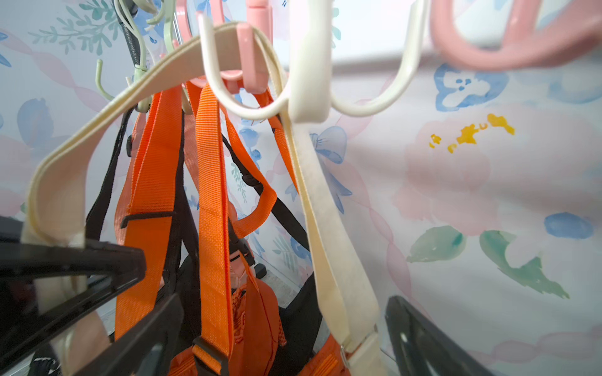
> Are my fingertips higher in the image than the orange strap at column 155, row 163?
no
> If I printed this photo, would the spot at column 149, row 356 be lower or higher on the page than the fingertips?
lower
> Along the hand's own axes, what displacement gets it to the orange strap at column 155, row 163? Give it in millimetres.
left: 121, up: 21, forward: 117
